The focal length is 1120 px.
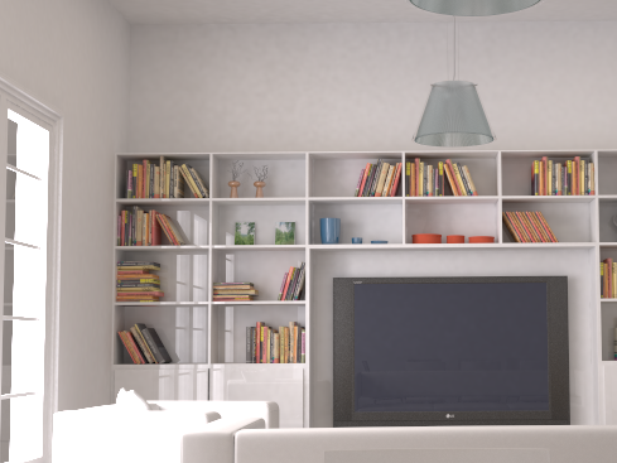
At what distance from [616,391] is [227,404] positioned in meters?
2.84

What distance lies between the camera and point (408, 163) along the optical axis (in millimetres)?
7798

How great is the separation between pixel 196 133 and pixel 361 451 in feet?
20.1

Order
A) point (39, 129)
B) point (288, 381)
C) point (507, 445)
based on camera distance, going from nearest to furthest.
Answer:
point (507, 445)
point (39, 129)
point (288, 381)

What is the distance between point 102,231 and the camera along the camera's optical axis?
7.64m

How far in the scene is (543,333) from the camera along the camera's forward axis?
773cm

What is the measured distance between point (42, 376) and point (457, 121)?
274cm

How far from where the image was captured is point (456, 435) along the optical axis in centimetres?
378

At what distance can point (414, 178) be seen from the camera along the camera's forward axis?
25.6 feet

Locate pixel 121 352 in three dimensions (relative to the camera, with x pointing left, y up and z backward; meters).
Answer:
(1.30, -0.85, -8.04)

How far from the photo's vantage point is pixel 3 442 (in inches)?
235

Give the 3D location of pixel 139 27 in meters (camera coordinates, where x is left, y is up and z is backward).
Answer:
(1.23, 1.50, -8.42)

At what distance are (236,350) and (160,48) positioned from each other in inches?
90.1

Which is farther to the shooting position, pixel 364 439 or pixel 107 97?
pixel 107 97

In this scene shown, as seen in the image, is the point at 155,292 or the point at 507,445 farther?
the point at 155,292

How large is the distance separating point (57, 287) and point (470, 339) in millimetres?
2851

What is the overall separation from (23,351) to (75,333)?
0.75m

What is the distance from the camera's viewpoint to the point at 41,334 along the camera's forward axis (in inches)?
256

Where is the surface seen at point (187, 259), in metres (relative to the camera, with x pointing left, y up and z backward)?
(0.86, -0.20, -8.12)

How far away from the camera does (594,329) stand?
299 inches

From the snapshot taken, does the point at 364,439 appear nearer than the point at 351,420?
Yes

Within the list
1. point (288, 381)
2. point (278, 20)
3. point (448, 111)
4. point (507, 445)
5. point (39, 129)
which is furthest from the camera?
point (278, 20)

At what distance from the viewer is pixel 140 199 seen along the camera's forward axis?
7.91 meters
